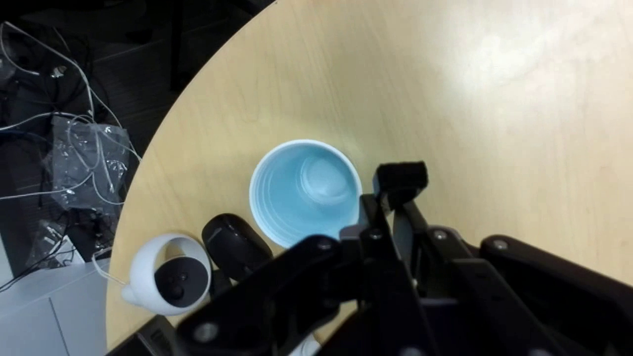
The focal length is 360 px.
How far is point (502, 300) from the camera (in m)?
0.088
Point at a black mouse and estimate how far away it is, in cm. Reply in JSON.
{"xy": [238, 250], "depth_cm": 41.7}
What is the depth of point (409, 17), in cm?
38.1
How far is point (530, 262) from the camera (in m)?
0.110
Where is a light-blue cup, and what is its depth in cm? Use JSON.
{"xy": [306, 191], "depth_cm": 40.7}
